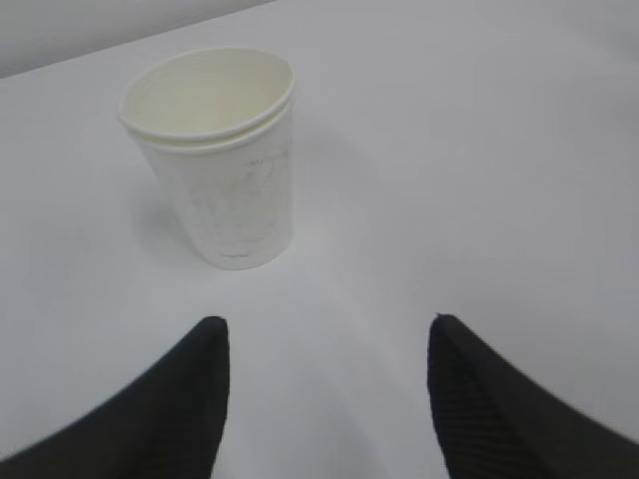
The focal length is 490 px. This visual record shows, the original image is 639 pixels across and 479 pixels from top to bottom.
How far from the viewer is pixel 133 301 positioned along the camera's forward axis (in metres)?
0.239

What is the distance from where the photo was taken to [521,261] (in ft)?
0.796

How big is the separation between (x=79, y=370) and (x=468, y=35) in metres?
0.384

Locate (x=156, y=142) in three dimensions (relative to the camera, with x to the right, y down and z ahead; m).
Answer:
(-0.063, -0.031, 0.188)

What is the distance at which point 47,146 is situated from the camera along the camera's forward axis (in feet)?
1.108

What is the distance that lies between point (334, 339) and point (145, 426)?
14.9 cm

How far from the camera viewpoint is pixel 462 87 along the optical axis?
36.4cm

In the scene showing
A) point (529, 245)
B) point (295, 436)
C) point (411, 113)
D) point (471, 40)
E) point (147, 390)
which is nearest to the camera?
point (147, 390)

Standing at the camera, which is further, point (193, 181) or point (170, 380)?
point (193, 181)

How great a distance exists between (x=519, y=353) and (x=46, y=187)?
28.2 centimetres

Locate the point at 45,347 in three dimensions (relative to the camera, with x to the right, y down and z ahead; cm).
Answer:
(-12.3, 5.6, 22.3)

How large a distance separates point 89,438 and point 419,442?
0.470 ft

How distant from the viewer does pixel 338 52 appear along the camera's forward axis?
415 mm

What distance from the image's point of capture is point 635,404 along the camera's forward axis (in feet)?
0.621

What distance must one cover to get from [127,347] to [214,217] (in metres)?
0.070

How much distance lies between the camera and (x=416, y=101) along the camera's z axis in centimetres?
35.3

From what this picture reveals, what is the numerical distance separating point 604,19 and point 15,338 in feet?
1.620

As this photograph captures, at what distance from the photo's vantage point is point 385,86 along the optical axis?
37.1 cm

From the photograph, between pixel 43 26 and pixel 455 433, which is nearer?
pixel 455 433

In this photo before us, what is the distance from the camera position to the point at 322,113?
349mm

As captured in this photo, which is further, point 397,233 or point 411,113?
point 411,113

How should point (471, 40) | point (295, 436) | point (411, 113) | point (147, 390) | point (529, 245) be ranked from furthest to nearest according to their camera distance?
point (471, 40), point (411, 113), point (529, 245), point (295, 436), point (147, 390)

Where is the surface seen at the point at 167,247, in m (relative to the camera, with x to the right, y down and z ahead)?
(-0.082, 0.013, 0.264)
